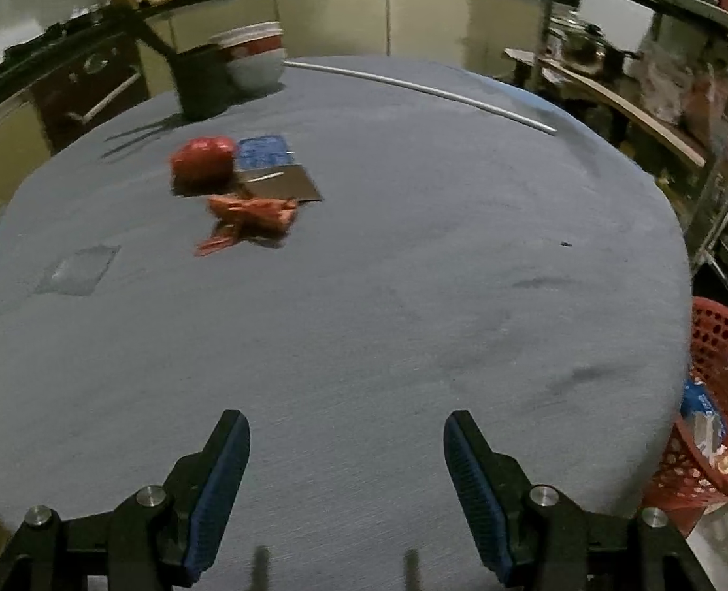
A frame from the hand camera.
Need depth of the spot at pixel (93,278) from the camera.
28.7 centimeters

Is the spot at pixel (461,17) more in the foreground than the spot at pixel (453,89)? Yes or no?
no

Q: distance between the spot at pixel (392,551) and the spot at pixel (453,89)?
61.1 centimeters

